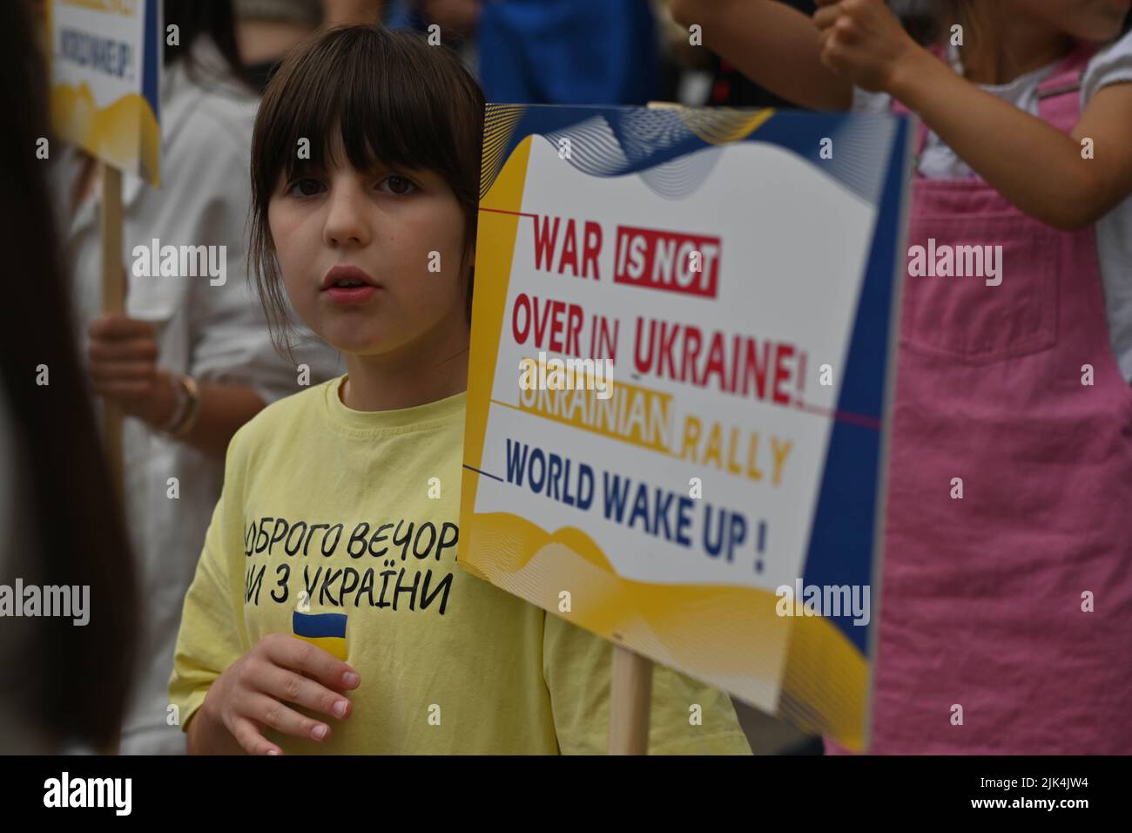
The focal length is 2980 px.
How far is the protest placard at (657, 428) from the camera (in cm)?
144.6
